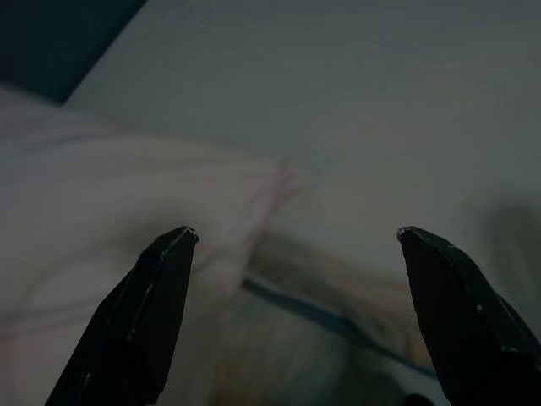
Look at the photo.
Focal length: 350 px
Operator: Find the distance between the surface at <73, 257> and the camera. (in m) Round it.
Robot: 0.24 m
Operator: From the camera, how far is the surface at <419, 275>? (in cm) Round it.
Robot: 10 cm
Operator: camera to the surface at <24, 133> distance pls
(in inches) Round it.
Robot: 10 in
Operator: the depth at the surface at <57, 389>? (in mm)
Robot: 61 mm
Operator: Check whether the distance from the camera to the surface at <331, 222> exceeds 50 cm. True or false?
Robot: false
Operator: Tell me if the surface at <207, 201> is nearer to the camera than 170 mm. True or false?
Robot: false
